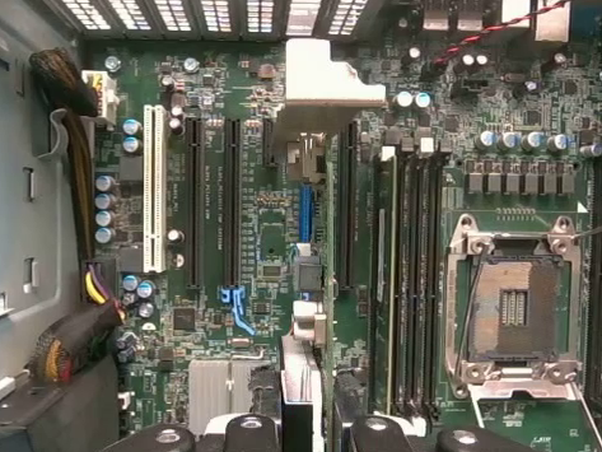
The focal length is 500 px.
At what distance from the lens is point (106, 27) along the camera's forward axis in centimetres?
24.8

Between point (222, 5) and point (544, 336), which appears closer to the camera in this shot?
point (222, 5)

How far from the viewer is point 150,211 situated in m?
0.253

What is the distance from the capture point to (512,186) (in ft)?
0.905

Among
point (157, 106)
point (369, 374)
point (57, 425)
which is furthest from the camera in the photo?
point (369, 374)

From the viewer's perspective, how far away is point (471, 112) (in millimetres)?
281

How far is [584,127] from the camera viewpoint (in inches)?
11.27

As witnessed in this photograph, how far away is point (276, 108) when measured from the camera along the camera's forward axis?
10.70 inches

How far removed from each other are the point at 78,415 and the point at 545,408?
0.814 ft

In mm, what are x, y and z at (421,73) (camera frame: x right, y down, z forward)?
(65, -82, 275)

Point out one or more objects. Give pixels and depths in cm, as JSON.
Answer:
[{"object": "open CPU socket", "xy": [512, 303], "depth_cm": 28.3}, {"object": "gpu", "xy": [302, 418], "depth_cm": 12.6}]

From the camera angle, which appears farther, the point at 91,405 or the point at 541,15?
the point at 541,15

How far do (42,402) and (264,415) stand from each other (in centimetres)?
10.4

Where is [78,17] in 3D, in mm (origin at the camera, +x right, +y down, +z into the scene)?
(-106, -99, 234)

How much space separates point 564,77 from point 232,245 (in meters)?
0.206

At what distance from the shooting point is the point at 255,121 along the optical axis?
27.1cm

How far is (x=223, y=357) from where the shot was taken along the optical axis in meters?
0.271

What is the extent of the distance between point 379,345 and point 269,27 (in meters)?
0.173
